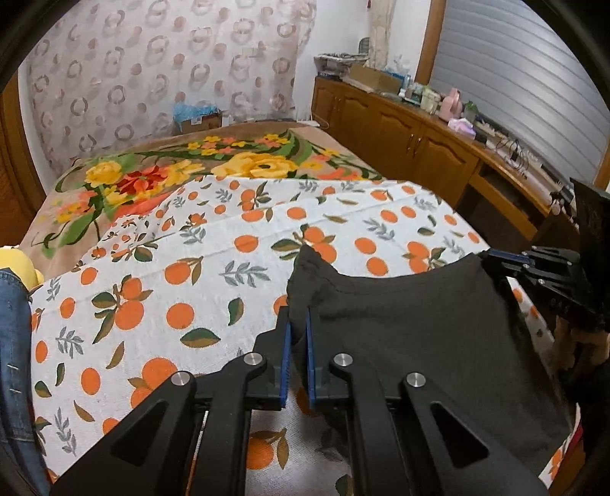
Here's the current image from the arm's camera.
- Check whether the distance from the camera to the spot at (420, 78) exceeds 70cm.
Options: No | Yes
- Yes
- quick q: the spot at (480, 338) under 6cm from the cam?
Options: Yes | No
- No
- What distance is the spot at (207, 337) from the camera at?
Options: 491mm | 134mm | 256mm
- 134mm
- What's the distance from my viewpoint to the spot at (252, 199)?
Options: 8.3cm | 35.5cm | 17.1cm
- 35.5cm
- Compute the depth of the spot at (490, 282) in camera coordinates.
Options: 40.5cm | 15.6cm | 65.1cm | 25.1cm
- 15.6cm
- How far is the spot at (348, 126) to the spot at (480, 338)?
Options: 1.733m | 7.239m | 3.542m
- 1.733m
